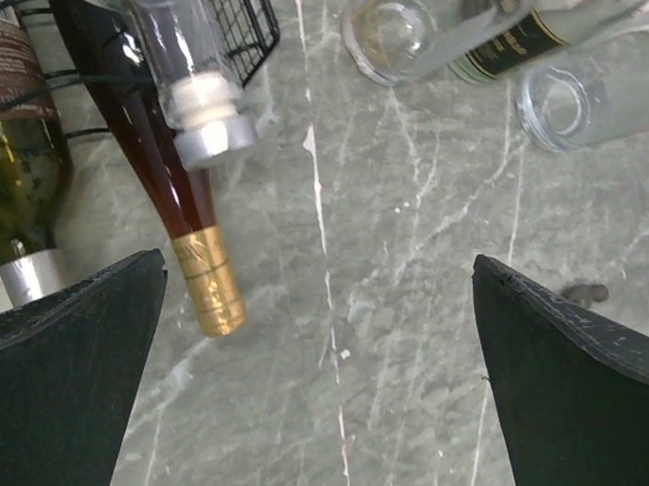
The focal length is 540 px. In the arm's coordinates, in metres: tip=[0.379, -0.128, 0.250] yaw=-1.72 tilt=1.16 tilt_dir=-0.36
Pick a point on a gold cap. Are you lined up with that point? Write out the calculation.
Gold cap: pixel (199, 248)
Where the gripper would land if lowered straight down: (184, 295)
Offset right in the image ≈ 0.004 m
Offset up in the image ≈ 0.026 m
Image right, in the arm's axes = (cos(yaw), sin(yaw)) = (cos(-1.72), sin(-1.72)) = (-0.149, -0.989)
Image up, in the arm's axes = (-sin(yaw), cos(yaw)) = (0.989, -0.149)
Move = offset right * image right + offset up * image up = 0.004 * (-0.149, -0.989) + 0.026 * (0.989, -0.149) = (0.025, -0.008) m
Target = tip + move = (0.379, -0.128) + (0.025, -0.008) = (0.404, -0.136) m
Distance to move = sqrt(0.025^2 + (-0.008)^2) = 0.026 m
Lined up (within 0.02 m)? 0.026 >= 0.02, so no
